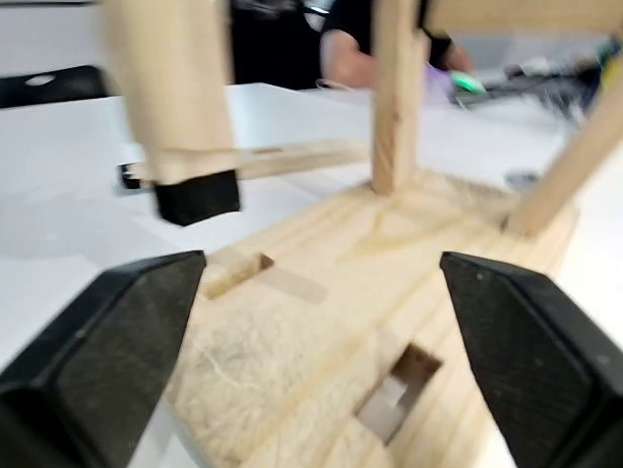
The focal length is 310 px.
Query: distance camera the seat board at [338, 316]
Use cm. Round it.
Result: 13 centimetres
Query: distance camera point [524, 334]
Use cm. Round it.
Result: 6 centimetres
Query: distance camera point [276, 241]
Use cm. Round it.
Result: 18 centimetres
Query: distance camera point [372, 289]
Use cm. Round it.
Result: 15 centimetres
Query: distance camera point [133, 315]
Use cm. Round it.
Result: 6 centimetres
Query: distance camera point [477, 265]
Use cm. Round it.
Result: 8 centimetres
